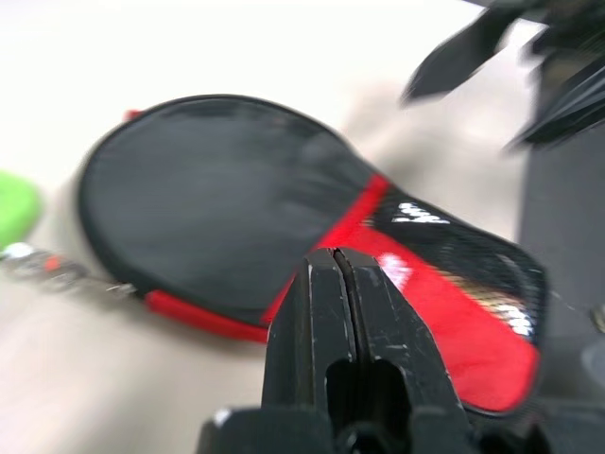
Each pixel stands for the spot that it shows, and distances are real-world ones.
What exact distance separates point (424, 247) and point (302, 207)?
74 mm

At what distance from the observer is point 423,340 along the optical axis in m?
0.063

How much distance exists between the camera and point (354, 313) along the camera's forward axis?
67mm

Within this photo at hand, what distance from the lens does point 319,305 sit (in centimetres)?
6.7

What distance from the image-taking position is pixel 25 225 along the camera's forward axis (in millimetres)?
196

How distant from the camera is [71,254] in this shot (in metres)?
0.192

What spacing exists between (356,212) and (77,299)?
0.153 m

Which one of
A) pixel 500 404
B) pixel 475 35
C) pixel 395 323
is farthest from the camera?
pixel 475 35

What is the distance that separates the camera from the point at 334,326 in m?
0.063

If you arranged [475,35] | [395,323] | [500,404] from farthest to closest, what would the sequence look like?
[475,35]
[500,404]
[395,323]

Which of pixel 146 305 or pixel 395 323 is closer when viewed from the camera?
pixel 395 323

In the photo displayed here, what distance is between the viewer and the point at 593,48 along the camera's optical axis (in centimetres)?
17.0

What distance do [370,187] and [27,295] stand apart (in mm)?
192

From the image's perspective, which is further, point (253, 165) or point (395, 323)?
point (253, 165)

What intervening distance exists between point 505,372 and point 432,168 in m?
0.164

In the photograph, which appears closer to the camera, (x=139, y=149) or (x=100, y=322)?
(x=100, y=322)

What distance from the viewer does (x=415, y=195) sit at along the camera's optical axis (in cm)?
26.3

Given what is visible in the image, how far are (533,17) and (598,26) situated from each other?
37mm

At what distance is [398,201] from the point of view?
0.225 m

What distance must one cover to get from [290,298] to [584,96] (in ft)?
0.490

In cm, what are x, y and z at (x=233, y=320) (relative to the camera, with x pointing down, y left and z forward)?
(4.1, 3.1, 17.0)

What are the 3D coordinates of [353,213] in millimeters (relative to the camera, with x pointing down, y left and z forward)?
(-10, -30, 219)

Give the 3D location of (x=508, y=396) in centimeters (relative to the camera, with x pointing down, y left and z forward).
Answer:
(7.2, -8.9, 15.8)
